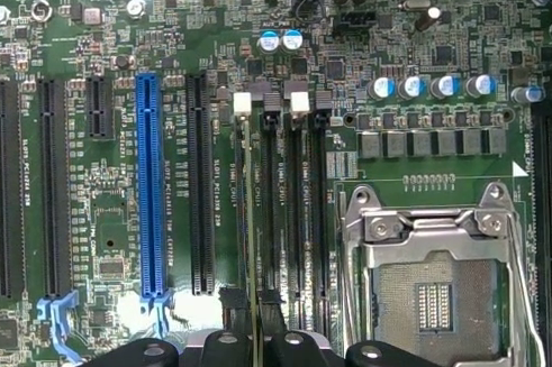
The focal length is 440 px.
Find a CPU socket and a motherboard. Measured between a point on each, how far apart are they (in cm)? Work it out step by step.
CPU socket: pixel (440, 297), depth ≈ 18.2 cm
Motherboard: pixel (410, 35), depth ≈ 18.6 cm
Difference across the image ≈ 11.0 cm
Depth difference = 18.6 - 18.2 = 0.4 cm
Total distance = √(difference across the image² + depth difference²) = √(11.0² + 0.4²) = 11.0 cm
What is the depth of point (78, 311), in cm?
18.7
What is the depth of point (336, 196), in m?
0.185
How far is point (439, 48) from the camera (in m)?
0.185
